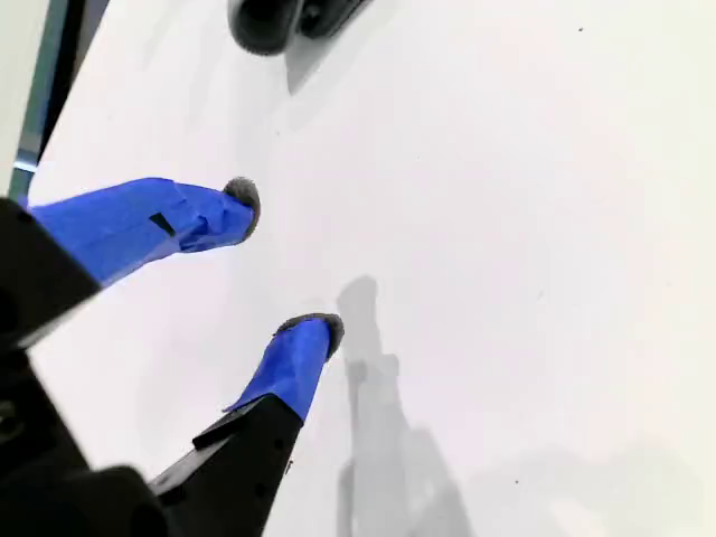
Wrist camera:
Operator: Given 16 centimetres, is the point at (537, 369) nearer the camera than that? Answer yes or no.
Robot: Yes
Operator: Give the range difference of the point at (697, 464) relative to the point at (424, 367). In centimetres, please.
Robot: -4.7 centimetres
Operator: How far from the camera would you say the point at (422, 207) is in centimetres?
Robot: 15.4 centimetres
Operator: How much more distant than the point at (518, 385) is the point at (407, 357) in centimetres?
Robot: 2.5 centimetres
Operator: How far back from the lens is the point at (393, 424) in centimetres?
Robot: 15.0 centimetres
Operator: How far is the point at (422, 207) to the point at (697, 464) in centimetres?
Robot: 9.2 centimetres
